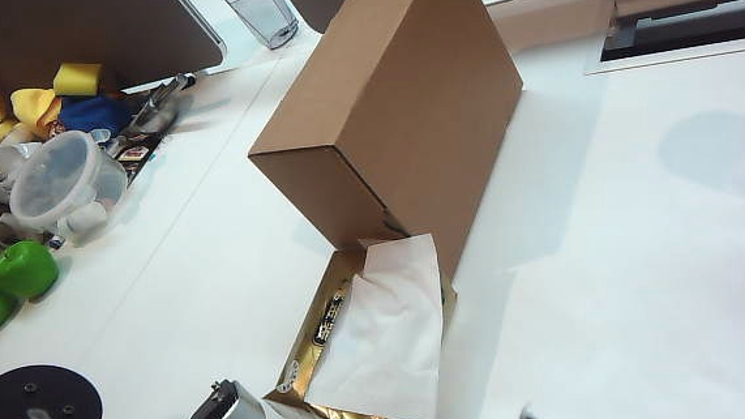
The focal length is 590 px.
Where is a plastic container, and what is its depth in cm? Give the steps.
Position in the image: (69, 184)
Edges: (32, 227), (103, 152)
Span in pixels = √((103 − 32)² + (227 − 152)²) = 103 px
True span ≈ 15.3 cm
Distance = focal length × true span ÷ span in pixels = 590 × 15.3 ÷ 103 = 87.6 cm
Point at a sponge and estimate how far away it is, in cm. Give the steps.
Position in the image: (78, 80)
Edges: (55, 78), (100, 80)
Span in pixels = √((100 − 55)² + (80 − 78)²) = 45 px
True span ≈ 8.1 cm
Distance = focal length × true span ÷ span in pixels = 590 × 8.1 ÷ 45 = 106.2 cm
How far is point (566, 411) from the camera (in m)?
0.37
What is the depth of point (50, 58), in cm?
115.0
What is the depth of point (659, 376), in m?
0.36
